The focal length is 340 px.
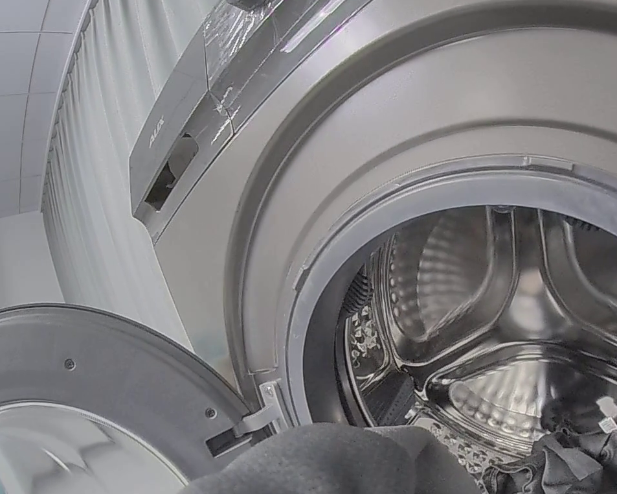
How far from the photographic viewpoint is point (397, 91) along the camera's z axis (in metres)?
0.169

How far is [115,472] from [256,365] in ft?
0.520

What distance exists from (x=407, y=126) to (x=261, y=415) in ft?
0.850

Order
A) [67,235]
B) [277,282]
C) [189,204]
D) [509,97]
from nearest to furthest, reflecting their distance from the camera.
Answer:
[509,97]
[277,282]
[189,204]
[67,235]

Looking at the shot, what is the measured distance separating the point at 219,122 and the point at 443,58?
0.541 ft

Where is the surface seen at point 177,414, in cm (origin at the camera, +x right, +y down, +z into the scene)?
(-11.4, 13.5, 25.2)

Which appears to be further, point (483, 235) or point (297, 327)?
point (483, 235)

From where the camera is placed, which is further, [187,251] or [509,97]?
[187,251]

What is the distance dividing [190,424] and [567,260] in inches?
17.37

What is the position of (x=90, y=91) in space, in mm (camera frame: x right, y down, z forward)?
(-1387, -1031, 1944)

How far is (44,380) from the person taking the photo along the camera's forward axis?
23.2 cm

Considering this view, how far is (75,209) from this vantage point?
2.529m

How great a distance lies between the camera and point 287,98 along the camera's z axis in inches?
8.08

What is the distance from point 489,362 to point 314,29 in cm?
44.9

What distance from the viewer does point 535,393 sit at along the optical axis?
41.0 cm

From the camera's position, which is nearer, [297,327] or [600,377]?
[297,327]

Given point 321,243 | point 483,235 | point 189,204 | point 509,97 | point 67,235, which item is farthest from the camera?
point 67,235

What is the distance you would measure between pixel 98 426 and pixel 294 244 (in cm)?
22.2

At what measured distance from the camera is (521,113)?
131 millimetres

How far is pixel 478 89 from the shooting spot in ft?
0.464

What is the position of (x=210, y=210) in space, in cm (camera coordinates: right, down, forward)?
(-8.2, -3.2, 28.5)

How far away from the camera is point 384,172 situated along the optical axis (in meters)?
0.184

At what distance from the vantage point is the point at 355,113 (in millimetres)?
189
